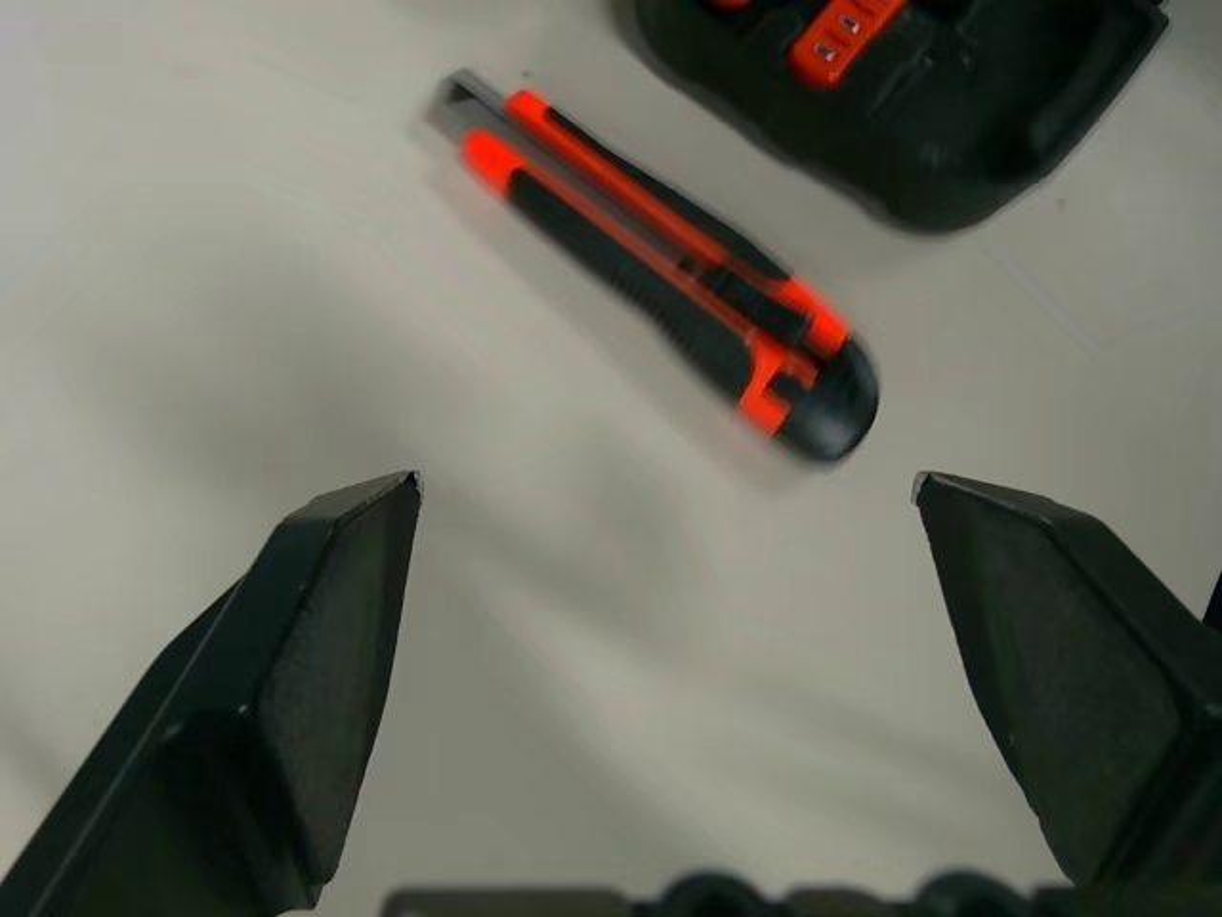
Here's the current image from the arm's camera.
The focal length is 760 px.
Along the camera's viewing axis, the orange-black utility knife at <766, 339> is 19.8 cm out.
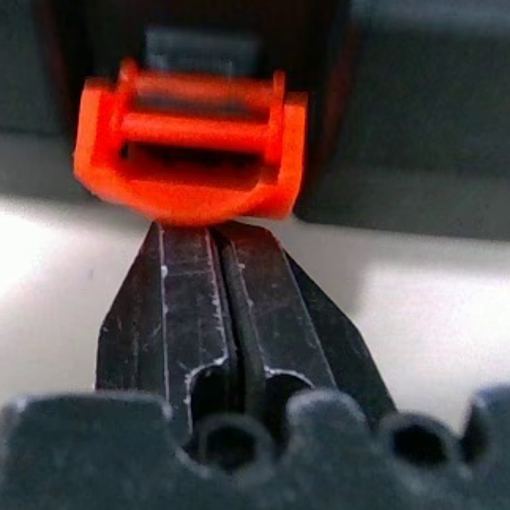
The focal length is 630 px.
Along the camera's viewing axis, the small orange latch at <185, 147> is 8.2 cm out.
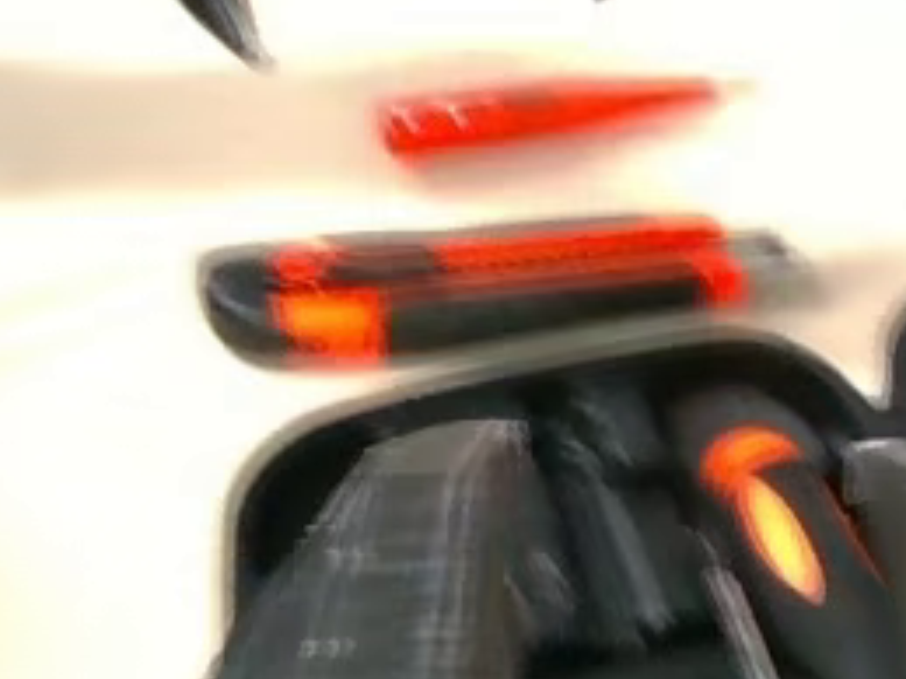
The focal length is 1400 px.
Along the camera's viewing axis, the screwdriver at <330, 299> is 31.1 cm out.
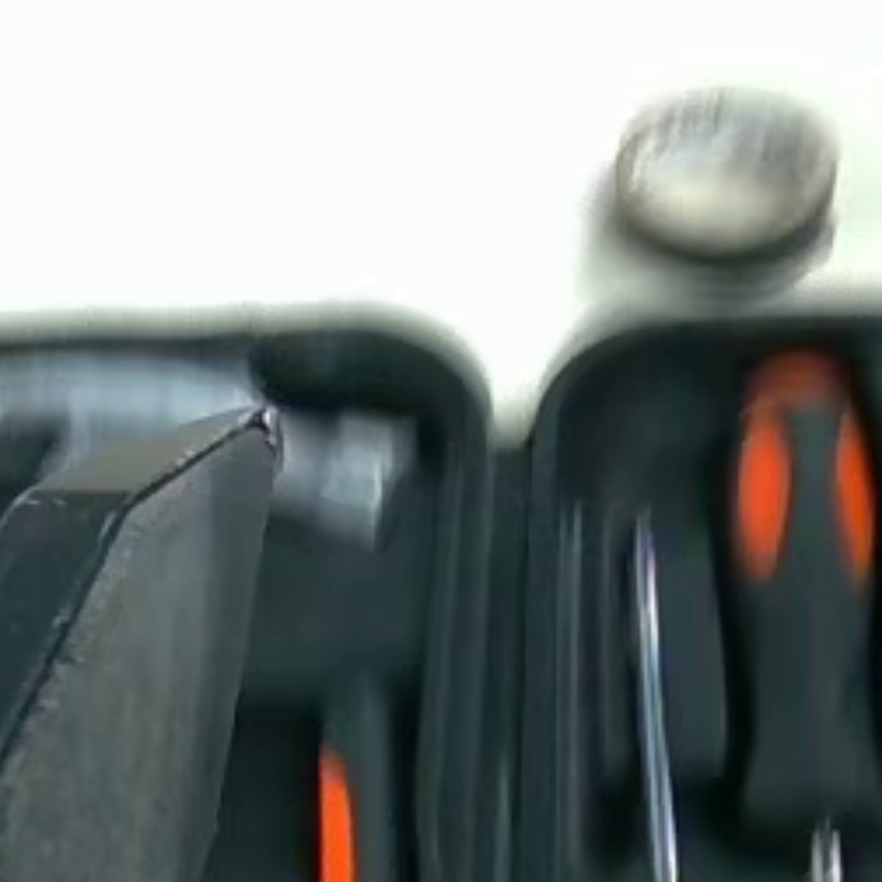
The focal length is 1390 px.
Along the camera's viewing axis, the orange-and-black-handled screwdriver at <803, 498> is 23.6 cm out.
